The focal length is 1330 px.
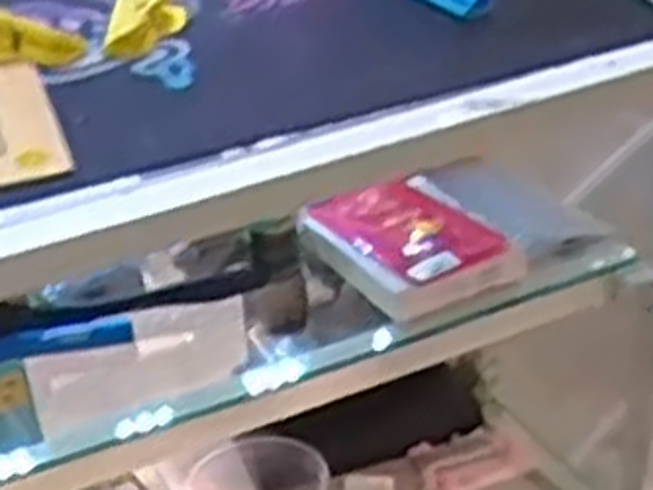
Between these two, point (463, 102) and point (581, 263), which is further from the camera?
point (581, 263)

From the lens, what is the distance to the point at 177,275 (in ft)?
3.332

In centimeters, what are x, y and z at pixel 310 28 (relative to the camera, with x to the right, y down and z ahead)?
(-1.1, -14.7, 91.7)

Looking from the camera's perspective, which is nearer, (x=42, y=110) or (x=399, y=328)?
(x=42, y=110)

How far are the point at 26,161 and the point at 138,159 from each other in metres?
0.064

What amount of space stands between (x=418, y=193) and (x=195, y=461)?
0.314 m

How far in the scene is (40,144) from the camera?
763 mm

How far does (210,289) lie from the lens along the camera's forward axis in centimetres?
102.6

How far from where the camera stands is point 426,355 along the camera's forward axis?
3.563 ft

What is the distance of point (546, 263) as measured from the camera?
104.7cm

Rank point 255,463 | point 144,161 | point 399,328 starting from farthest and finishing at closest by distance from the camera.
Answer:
point 255,463, point 399,328, point 144,161

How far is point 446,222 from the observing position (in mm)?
1024

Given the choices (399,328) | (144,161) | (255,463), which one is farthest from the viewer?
(255,463)

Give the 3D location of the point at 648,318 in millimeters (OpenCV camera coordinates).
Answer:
(240, 55, 999)

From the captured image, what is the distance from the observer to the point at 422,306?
92.7cm

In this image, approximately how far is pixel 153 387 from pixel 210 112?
3.741 ft

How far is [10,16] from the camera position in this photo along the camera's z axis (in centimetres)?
87.5

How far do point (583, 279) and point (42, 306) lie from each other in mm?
407

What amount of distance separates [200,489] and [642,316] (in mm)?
422

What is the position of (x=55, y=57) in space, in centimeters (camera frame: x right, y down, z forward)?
(-17.3, -11.9, 85.8)

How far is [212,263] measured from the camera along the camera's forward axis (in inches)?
39.97

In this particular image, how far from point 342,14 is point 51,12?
199 mm
